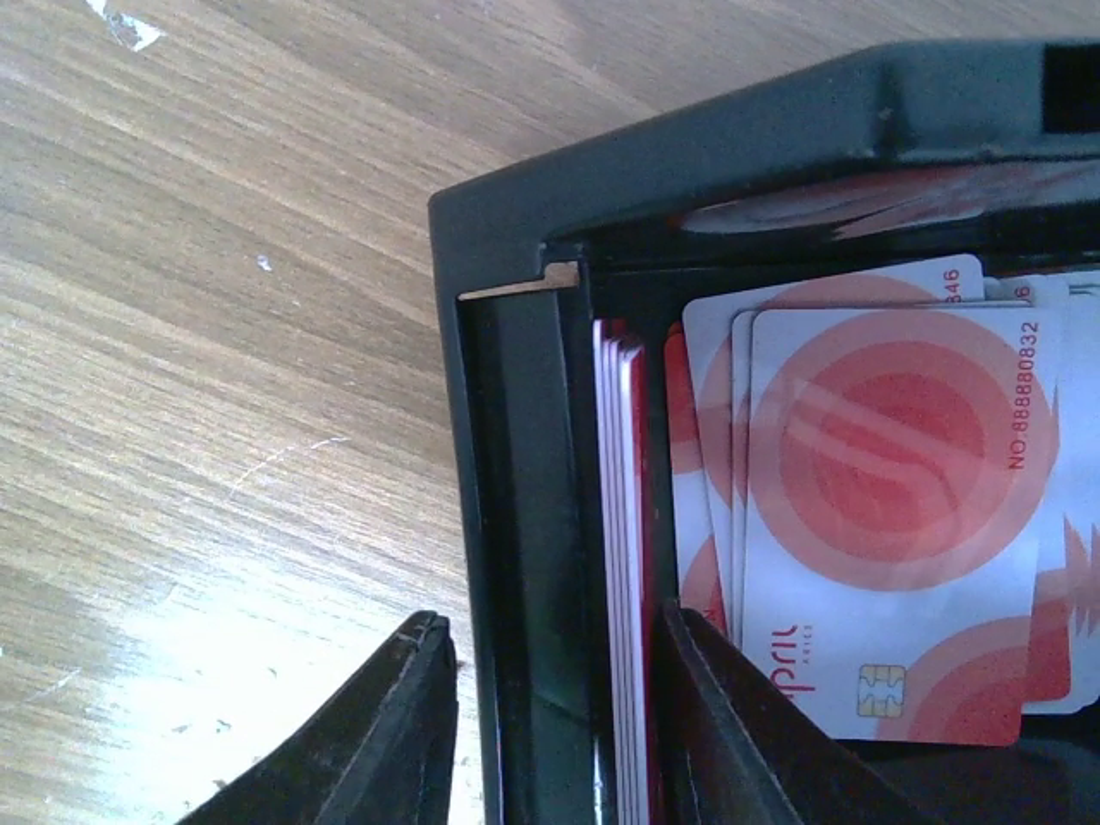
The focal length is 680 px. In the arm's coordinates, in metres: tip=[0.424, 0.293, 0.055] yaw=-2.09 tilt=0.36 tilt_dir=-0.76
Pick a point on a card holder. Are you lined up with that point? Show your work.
Card holder: at (990, 112)
Spot straight below the gripper: (556, 646)
Gap right in the picture ≈ 0.029 m
Gap up in the picture ≈ 0.059 m
Picture right, in the arm's axes = (cos(yaw), sin(yaw)) = (cos(-2.09), sin(-2.09)) = (-0.496, -0.868)
Picture up, in the arm's axes = (-sin(yaw), cos(yaw)) = (0.868, -0.496)
Move = gap right × picture right + gap up × picture up = 0.029 × (-0.496, -0.868) + 0.059 × (0.868, -0.496) = (0.037, -0.054) m
Target = tip + move = (0.424, 0.293) + (0.037, -0.054) = (0.461, 0.239) m
Distance to move = √(0.037² + (-0.054)²) = 0.065 m
Lined up (within 0.02 m)? 0.065 ≥ 0.02, so no
